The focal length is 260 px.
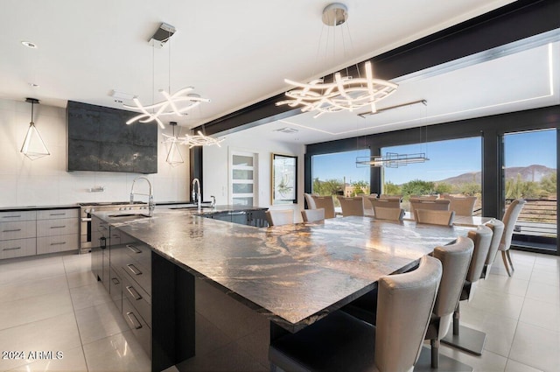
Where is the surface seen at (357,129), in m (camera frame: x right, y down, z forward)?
(1.96, -1.44, 6.52)

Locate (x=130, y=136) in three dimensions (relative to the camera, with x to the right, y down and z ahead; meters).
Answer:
(-2.99, -0.98, 5.17)

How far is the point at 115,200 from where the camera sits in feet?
17.5

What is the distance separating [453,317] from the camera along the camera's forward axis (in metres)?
2.04

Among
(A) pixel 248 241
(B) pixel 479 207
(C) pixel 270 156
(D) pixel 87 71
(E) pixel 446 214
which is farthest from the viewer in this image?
(C) pixel 270 156

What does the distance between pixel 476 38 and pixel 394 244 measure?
1.96m

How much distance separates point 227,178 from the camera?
6.94 meters

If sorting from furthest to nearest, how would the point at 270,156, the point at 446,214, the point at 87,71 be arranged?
the point at 270,156 → the point at 87,71 → the point at 446,214

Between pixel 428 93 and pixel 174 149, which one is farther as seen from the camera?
pixel 174 149

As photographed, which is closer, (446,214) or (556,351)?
(556,351)

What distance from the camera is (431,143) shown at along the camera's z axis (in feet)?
20.4

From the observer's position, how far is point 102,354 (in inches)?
73.6

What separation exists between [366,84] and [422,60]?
710 millimetres

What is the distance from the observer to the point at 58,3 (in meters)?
2.12

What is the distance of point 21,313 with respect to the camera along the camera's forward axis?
244 centimetres

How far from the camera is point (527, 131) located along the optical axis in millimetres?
4930

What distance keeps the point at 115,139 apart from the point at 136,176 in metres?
0.92

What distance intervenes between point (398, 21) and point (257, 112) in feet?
8.64

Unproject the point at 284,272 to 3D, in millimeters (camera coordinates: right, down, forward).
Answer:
(20, 356, 1059)

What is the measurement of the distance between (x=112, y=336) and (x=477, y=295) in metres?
3.65

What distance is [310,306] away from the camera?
757mm

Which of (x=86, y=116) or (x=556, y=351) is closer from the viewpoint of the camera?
(x=556, y=351)

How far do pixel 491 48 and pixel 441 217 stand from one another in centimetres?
157
